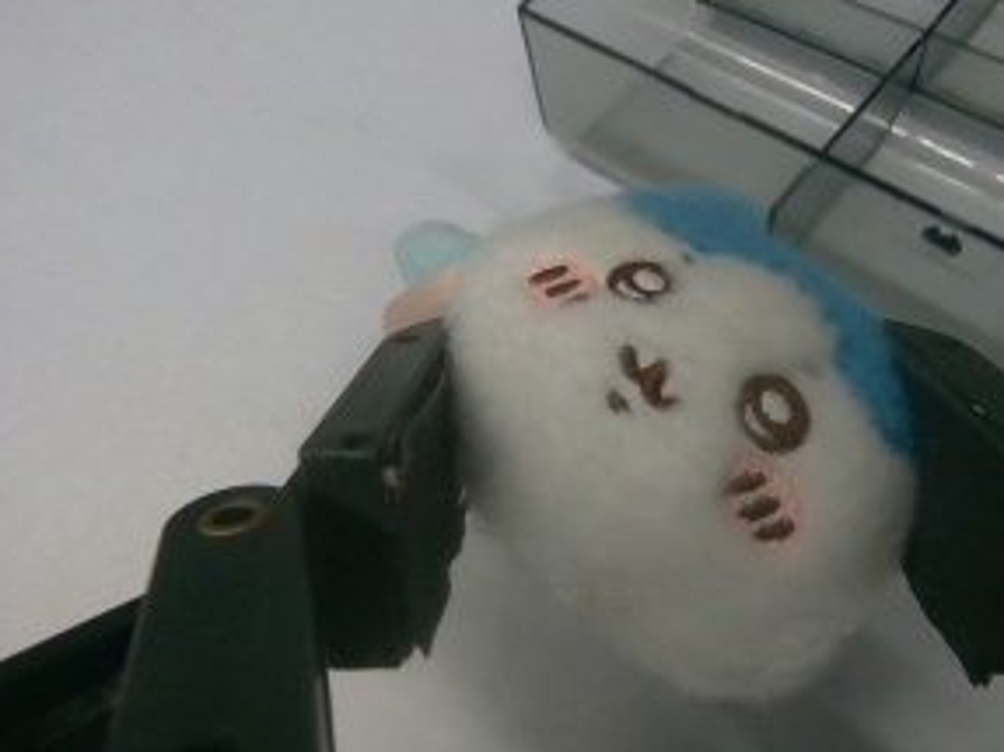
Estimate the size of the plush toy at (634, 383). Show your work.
Real size ≈ 5.4 cm
Edge pixels: (481, 243), (869, 596)
Apparent size = sqrt((869 - 481)^2 + (596 - 243)^2) = 525 px
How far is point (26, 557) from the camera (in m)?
0.147
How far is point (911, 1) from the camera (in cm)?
20.4
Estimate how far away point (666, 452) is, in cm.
6.7
